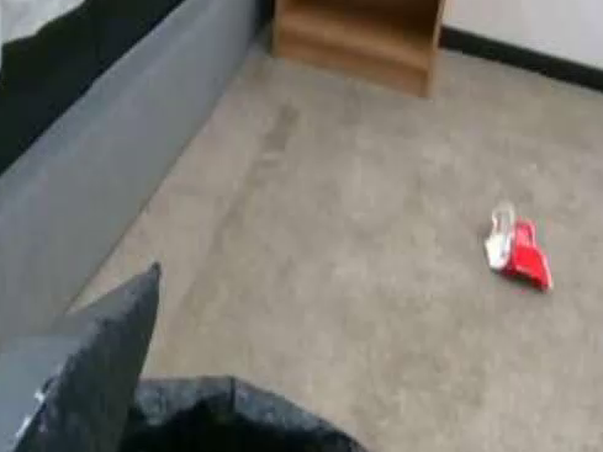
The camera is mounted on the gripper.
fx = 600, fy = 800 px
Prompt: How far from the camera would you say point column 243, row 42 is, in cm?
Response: 146.3 cm

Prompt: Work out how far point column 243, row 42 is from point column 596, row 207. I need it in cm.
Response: 83.9 cm

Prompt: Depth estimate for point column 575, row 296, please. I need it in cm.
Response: 101.8 cm

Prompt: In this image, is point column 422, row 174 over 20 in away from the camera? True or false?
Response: True

